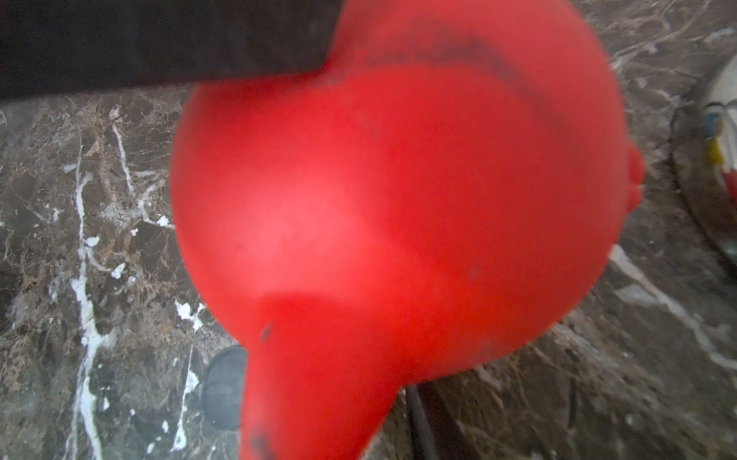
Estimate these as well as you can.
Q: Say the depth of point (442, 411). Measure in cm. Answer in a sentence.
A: The scene depth at point (442, 411) is 6.9 centimeters.
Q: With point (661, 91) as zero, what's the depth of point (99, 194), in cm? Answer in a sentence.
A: Point (99, 194) is farther from the camera than point (661, 91) by 6.5 centimeters.
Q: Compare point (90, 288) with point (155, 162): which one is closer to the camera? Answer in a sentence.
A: From the camera's viewpoint, the closer of point (90, 288) and point (155, 162) is point (90, 288).
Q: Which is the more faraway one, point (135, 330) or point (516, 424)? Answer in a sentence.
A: Measured from the camera, the farther of point (135, 330) and point (516, 424) is point (135, 330).
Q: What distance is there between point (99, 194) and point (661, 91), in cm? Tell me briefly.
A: Straight-line distance, point (99, 194) to point (661, 91): 36.5 centimeters.
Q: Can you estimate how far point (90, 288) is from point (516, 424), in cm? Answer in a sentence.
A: A straight line from point (516, 424) to point (90, 288) would be 25.0 centimeters long.
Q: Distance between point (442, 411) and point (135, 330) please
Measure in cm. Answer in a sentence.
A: Measured in 3D, the distance from point (442, 411) to point (135, 330) is 17.5 centimeters.
